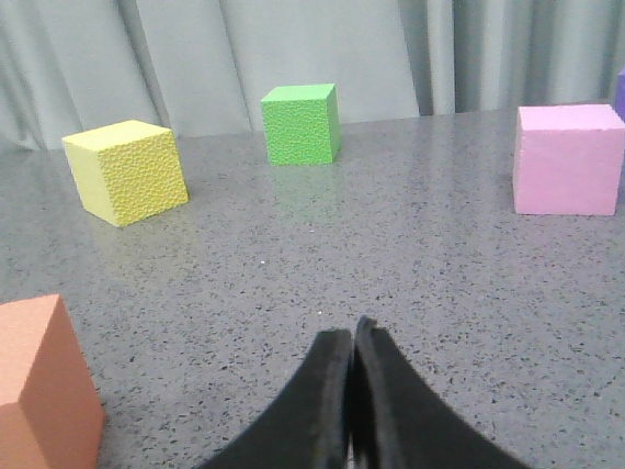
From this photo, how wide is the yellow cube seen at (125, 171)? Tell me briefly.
That'd be about 85 mm.
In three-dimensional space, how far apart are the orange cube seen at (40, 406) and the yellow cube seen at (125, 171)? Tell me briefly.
Best guess: 259 mm.
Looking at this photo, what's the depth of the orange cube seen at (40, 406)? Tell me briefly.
Around 166 mm.
